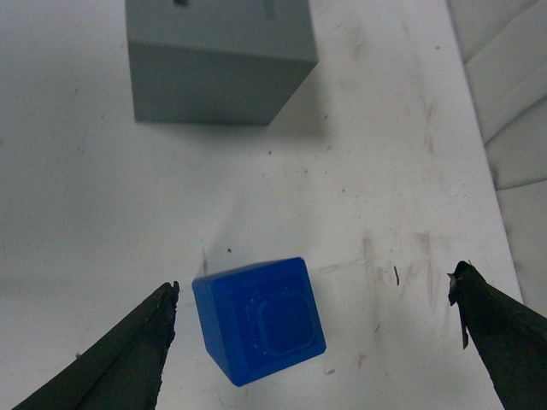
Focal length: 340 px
Input: The spot at pixel x=71, y=380 further away than the spot at pixel x=417, y=199? Return a boolean.
Output: False
Input: Give the depth of the spot at pixel x=320, y=164 relative to the camera. Answer in centimeters.
Output: 25.6 centimetres
Input: Which one is closer up, the spot at pixel x=484, y=61 or the spot at pixel x=90, y=255?
Output: The spot at pixel x=90, y=255
Input: distance the spot at pixel x=484, y=61 and the spot at pixel x=496, y=91
Answer in centimeters.
Output: 3.3 centimetres
Input: Along the viewing direction, how far away is the spot at pixel x=457, y=178? Answer in centimeters.
Output: 30.5 centimetres
Input: How far from the camera would you say the spot at pixel x=496, y=91 is? Answer in centimeters.
Output: 29.9 centimetres
